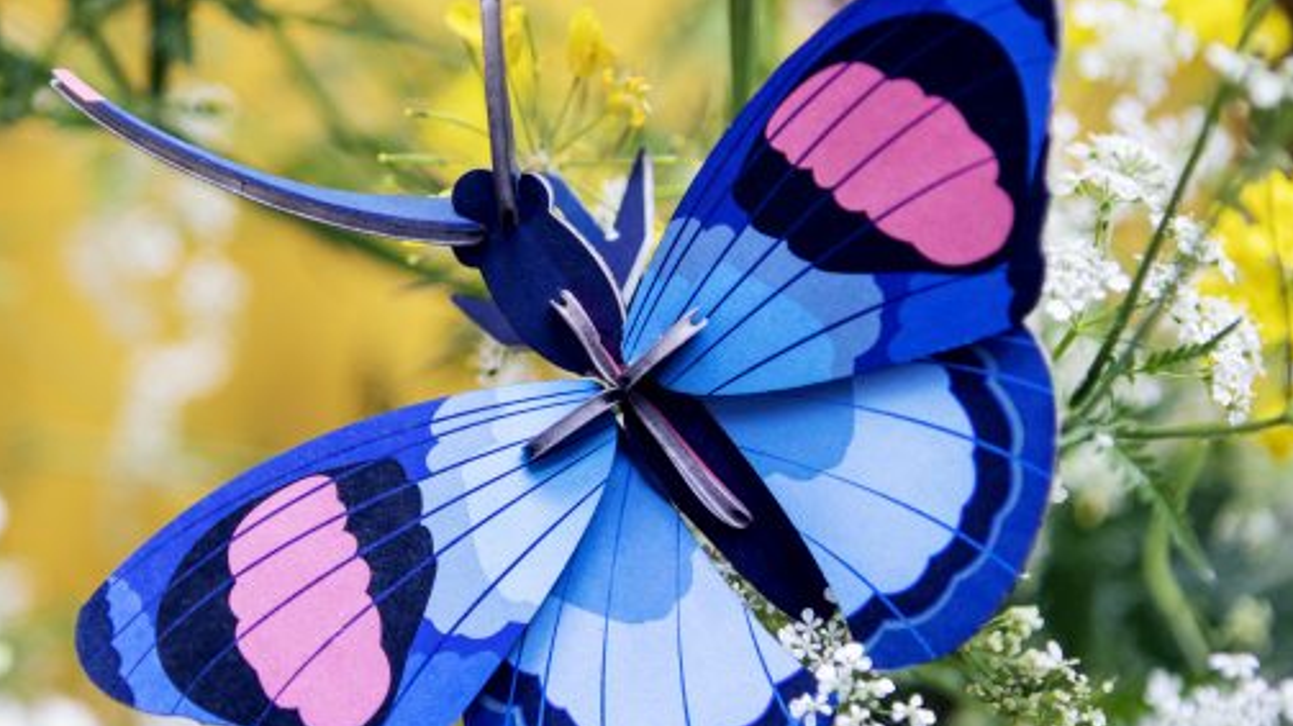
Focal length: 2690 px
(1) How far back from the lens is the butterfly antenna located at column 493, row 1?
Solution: 30.2 centimetres.
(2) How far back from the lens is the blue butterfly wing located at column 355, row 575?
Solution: 31.8 centimetres.
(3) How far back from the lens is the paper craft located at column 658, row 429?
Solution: 32.2 centimetres.
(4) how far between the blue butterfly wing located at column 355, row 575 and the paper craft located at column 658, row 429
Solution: 4.0 centimetres.
